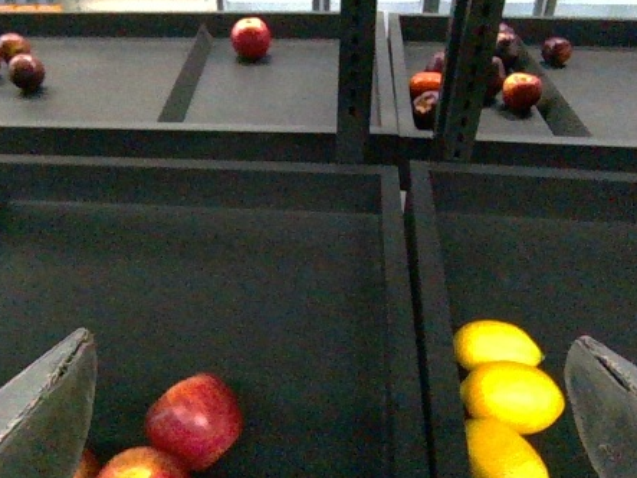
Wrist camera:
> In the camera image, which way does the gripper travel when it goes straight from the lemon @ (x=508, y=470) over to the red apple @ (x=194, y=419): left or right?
Left
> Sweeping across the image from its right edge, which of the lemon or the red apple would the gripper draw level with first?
The lemon
